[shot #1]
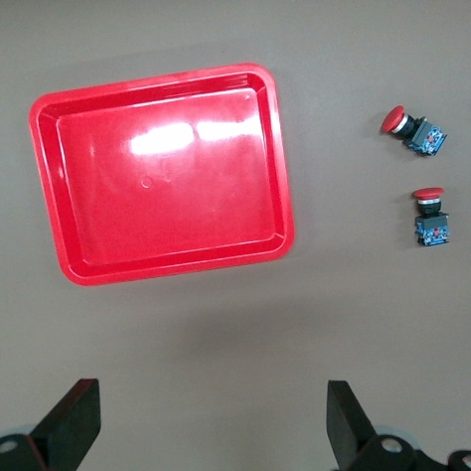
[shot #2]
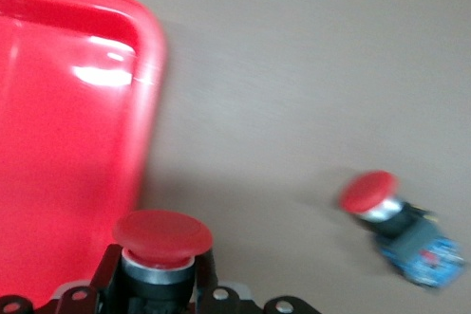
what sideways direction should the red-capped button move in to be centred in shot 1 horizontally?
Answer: left
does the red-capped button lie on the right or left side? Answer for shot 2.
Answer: left
